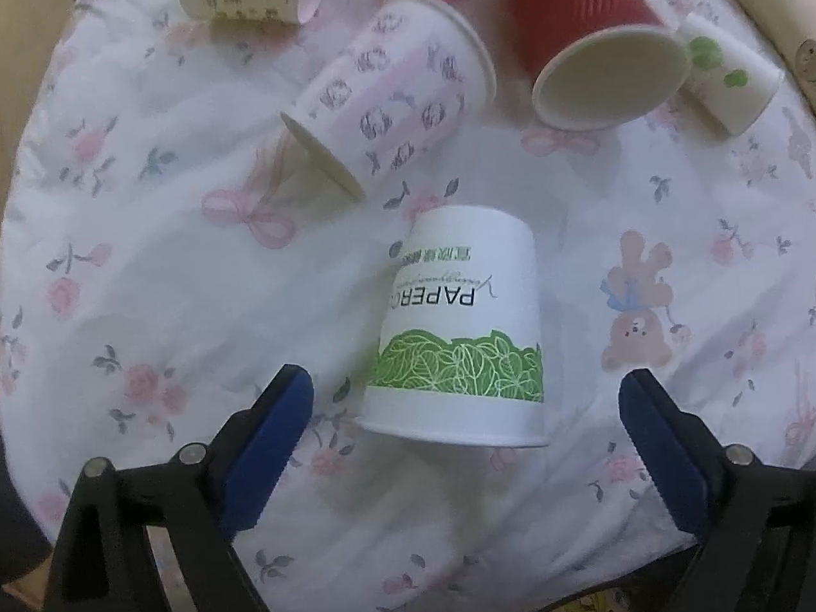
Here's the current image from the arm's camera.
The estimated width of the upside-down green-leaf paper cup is 0.054 m.
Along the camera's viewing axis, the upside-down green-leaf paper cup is 0.119 m out.
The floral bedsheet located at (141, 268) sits 0.137 m from the camera.
